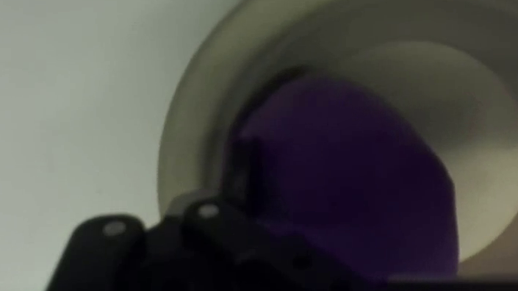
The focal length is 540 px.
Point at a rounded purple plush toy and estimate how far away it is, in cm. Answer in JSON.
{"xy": [353, 179], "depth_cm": 14.2}
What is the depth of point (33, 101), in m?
0.200
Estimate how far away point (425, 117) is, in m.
0.190
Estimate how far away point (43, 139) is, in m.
0.203
